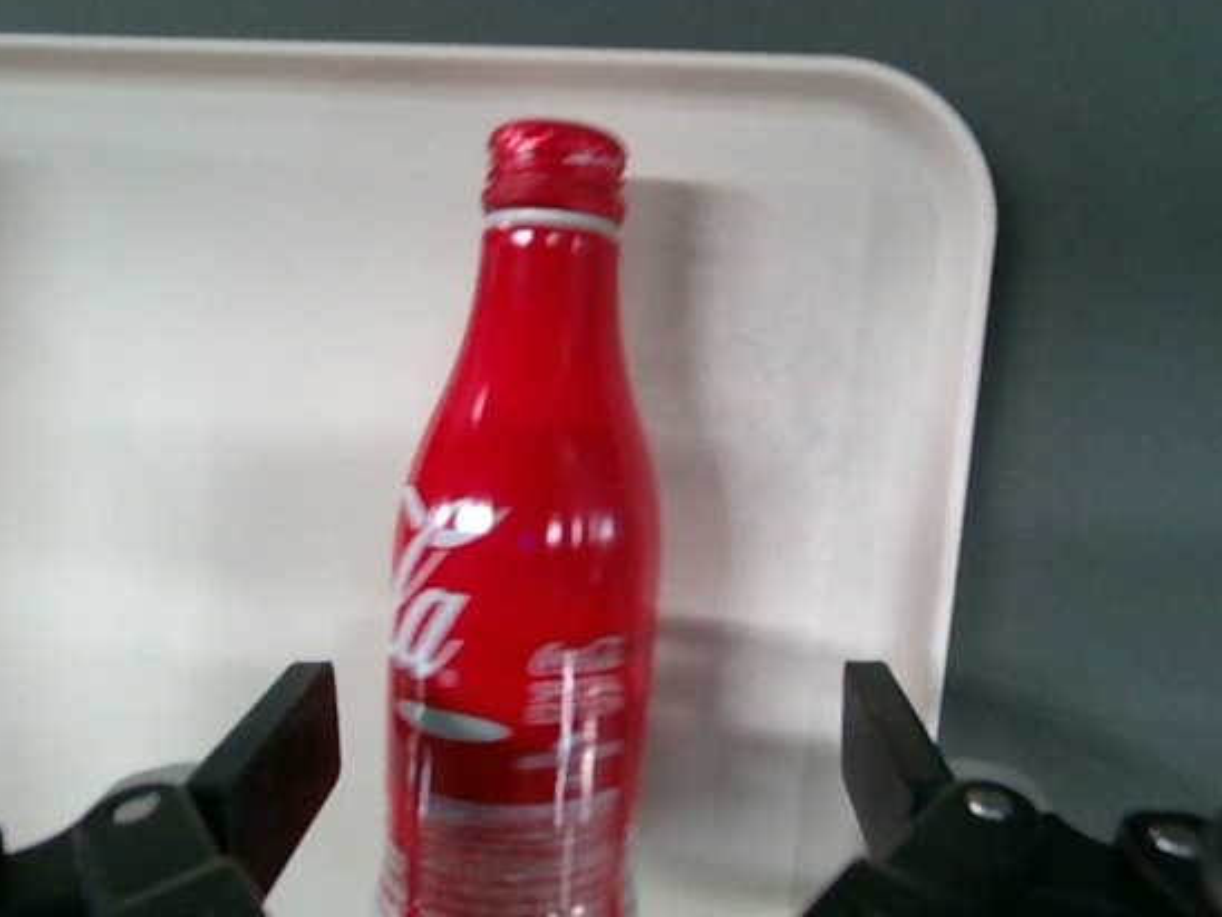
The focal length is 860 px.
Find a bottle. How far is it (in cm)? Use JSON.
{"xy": [525, 583], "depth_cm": 14.8}
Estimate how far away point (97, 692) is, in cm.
22.3
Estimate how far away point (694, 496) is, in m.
0.195
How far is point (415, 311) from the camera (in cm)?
20.9
